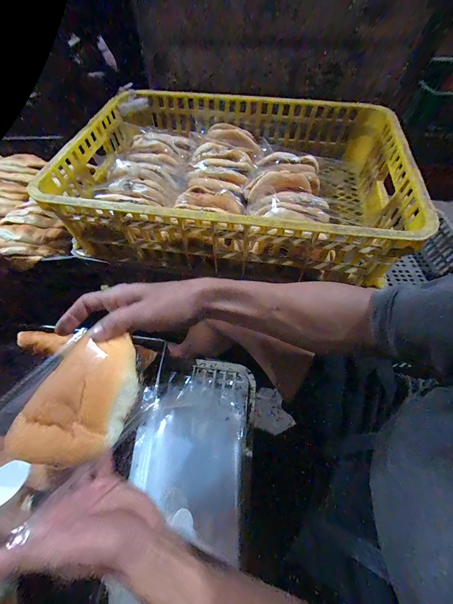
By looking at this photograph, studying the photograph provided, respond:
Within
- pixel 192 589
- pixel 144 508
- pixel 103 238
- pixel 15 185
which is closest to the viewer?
pixel 192 589

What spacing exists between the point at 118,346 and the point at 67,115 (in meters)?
1.148

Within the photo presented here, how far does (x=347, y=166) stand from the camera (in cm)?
57.3

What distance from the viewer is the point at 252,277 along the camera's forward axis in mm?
434

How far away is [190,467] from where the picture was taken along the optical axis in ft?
1.300

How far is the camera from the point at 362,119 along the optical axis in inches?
21.37

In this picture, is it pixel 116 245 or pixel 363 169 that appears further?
pixel 363 169

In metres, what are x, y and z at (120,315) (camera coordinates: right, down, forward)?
(-0.101, 0.013, 0.239)

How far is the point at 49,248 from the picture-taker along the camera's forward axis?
22.73 inches

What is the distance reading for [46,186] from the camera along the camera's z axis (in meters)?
0.395

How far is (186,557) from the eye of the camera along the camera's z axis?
214mm

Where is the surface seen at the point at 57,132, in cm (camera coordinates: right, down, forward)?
(-66.3, -66.5, 97.8)

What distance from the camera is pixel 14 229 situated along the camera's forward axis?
58.7cm

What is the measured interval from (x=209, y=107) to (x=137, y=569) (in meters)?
0.753

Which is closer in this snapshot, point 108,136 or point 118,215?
point 118,215

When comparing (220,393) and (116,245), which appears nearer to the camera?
(116,245)

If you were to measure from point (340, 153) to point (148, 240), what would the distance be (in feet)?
1.707

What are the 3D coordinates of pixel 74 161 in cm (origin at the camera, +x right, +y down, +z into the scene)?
(-28.1, -25.9, 46.1)

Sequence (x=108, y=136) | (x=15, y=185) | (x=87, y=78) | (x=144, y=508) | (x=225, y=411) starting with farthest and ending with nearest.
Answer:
(x=87, y=78), (x=15, y=185), (x=108, y=136), (x=225, y=411), (x=144, y=508)

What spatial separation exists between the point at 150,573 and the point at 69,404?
0.485 ft

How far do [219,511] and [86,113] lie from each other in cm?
130.8

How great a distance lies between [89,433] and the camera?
0.654 ft
